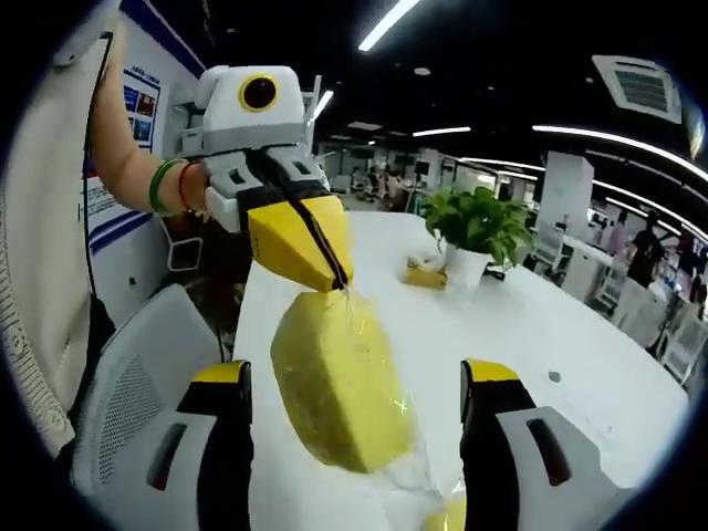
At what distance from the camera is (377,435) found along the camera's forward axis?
0.071 metres

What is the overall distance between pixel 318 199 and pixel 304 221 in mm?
17

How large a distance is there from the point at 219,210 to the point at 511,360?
0.545m

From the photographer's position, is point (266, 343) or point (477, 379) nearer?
point (477, 379)

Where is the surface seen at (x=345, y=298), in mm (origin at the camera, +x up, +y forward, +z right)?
(-14, 92, -4)

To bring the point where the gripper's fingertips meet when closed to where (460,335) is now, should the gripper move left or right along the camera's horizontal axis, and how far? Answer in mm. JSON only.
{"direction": "right", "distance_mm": 225}

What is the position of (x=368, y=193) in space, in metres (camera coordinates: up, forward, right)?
(1.676, 5.516, 0.325)

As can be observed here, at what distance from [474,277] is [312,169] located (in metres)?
0.679

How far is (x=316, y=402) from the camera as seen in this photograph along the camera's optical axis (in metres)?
0.080

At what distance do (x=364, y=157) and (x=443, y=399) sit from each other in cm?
583.8

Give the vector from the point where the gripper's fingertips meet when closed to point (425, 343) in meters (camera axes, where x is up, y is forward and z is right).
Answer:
(-0.113, 0.318, 0.132)

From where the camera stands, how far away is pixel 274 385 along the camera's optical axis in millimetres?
316

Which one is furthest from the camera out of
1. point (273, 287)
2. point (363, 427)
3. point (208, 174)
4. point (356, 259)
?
point (356, 259)

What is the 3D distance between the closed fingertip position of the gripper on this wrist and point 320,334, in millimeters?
56

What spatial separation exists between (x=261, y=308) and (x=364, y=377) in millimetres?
490

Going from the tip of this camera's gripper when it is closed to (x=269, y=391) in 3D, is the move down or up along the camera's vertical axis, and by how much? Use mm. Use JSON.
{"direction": "down", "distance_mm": 145}

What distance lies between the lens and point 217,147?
12.6 centimetres

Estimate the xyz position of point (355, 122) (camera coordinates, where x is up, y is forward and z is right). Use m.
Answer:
(3.376, 4.932, 0.002)

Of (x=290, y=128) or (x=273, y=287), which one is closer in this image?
(x=290, y=128)

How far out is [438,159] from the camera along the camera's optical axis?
5.128 meters

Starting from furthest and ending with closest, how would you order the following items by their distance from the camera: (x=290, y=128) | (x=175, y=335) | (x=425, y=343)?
(x=425, y=343)
(x=175, y=335)
(x=290, y=128)

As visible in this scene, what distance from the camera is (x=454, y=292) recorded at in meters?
0.662

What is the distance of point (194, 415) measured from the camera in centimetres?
5.3

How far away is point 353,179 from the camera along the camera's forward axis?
5.505 metres

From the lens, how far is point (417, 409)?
294 mm

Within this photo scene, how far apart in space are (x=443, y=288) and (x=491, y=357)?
0.297 meters
